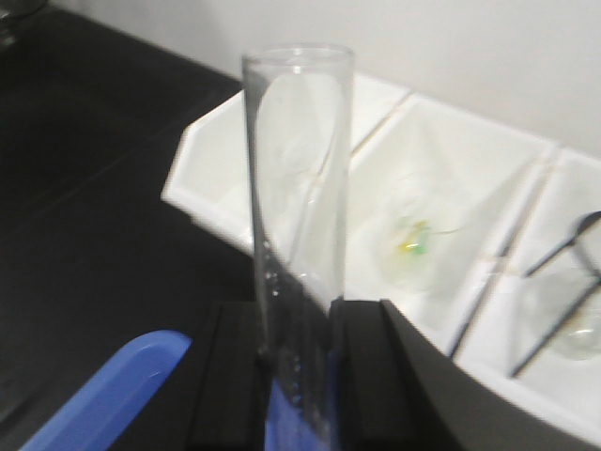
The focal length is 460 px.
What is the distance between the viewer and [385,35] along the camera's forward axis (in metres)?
0.542

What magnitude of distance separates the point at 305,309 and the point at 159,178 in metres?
0.533

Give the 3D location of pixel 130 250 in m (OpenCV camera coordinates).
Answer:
(-0.186, 0.042, 0.512)

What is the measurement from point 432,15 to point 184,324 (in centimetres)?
40.7

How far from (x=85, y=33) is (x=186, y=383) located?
936mm

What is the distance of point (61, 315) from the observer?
455 millimetres

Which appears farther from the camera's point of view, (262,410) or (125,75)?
(125,75)

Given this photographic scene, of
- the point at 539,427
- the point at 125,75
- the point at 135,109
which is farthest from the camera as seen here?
the point at 125,75

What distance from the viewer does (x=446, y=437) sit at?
62 millimetres

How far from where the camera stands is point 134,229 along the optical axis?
53.4cm

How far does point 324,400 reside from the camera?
10.0cm

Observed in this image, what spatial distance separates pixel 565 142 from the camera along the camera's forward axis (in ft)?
1.626

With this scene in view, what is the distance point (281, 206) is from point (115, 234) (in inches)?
18.72

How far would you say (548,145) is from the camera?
0.490 m

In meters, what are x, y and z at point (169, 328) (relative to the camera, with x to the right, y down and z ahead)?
(-0.124, 0.111, 0.446)

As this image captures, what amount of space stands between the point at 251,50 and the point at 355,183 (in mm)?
323

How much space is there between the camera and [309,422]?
3.96 inches

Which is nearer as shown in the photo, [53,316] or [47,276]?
[53,316]

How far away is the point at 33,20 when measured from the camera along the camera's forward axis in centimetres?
88.1

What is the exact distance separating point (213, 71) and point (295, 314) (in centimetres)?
72.2

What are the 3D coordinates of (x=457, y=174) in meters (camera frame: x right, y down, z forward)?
(0.173, -0.041, 0.510)

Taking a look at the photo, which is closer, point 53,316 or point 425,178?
point 53,316

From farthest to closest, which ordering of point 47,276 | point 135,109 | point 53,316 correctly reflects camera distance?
point 135,109
point 47,276
point 53,316
